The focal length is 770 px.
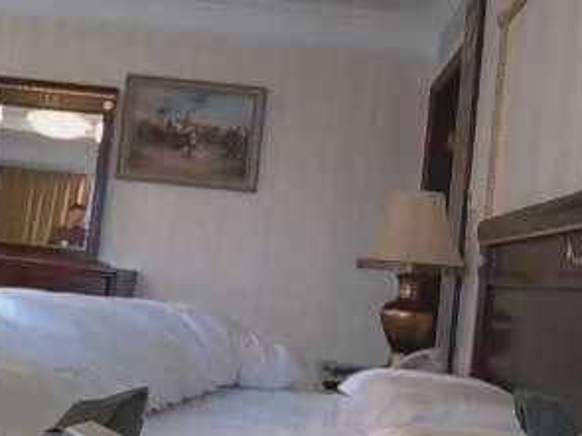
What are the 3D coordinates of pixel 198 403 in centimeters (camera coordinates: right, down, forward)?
(-23.4, 46.7, 193.9)

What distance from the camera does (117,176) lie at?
4232 millimetres

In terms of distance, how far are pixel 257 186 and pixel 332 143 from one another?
1.562ft

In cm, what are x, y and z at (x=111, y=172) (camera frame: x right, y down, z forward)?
(-98.3, -24.8, 422.9)

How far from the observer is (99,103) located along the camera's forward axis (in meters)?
4.228

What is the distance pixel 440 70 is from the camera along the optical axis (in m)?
4.124

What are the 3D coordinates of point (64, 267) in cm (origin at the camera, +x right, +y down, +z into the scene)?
(-110.1, 24.0, 374.4)

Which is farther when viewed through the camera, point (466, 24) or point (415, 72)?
point (415, 72)

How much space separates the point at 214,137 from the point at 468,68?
5.082ft

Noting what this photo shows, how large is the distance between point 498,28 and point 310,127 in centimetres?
154.1

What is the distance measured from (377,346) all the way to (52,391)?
2.996 meters

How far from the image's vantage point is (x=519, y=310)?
6.974ft

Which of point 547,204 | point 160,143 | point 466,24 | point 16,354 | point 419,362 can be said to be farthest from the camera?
point 160,143

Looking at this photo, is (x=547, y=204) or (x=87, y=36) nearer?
(x=547, y=204)

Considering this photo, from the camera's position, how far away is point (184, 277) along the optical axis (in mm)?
4198

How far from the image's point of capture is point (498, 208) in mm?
2595

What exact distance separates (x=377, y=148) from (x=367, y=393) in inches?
91.86

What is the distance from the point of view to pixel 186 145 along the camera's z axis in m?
4.249

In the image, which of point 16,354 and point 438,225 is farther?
point 438,225

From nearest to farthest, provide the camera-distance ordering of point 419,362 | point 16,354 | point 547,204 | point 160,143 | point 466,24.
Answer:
1. point 16,354
2. point 547,204
3. point 419,362
4. point 466,24
5. point 160,143

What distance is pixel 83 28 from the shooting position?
169.15 inches

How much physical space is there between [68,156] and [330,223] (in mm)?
1476

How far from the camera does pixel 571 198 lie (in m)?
1.752
